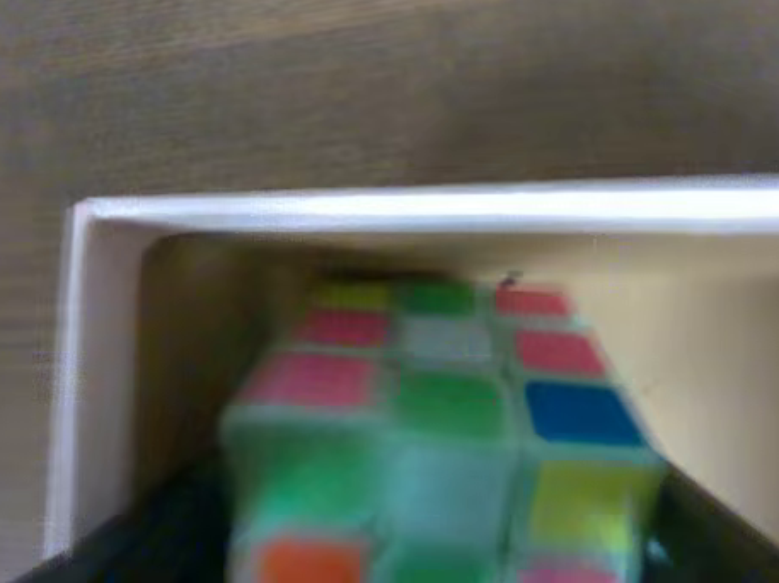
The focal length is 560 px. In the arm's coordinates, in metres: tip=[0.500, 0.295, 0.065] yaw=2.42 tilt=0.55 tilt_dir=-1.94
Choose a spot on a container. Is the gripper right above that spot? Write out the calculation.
Container: pixel (761, 287)
Going straight down, the gripper lands at: (408, 477)
Gap right in the picture: about 0.083 m
Gap up in the picture: about 0.036 m
Picture right, in the arm's axes = (cos(yaw), sin(yaw)) = (cos(2.42), sin(2.42)) = (-0.751, 0.661)
Picture up, in the arm's axes = (-sin(yaw), cos(yaw)) = (-0.661, -0.751)
Move = gap right * picture right + gap up * picture up = 0.083 * (-0.751, 0.661) + 0.036 * (-0.661, -0.751) = (-0.086, 0.028) m
Target = tip + move = (0.500, 0.295) + (-0.086, 0.028) = (0.414, 0.323) m
Distance to move = sqrt((-0.086)^2 + 0.028^2) = 0.090 m
Lined up (within 0.02 m)? 0.090 >= 0.02, so no
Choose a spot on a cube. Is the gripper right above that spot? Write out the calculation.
Cube: pixel (454, 454)
Going straight down, the gripper lands at: (408, 477)
Gap right in the picture: about 0.011 m
Gap up in the picture: about 0.010 m
Picture right, in the arm's axes = (cos(yaw), sin(yaw)) = (cos(2.42), sin(2.42)) = (-0.751, 0.661)
Picture up, in the arm's axes = (-sin(yaw), cos(yaw)) = (-0.661, -0.751)
Move = gap right * picture right + gap up * picture up = 0.011 * (-0.751, 0.661) + 0.010 * (-0.661, -0.751) = (-0.015, 0.000) m
Target = tip + move = (0.500, 0.295) + (-0.015, 0.000) = (0.485, 0.295) m
Distance to move = sqrt((-0.015)^2 + 0.000^2) = 0.015 m
Lined up (within 0.02 m)? 0.015 < 0.02, so yes
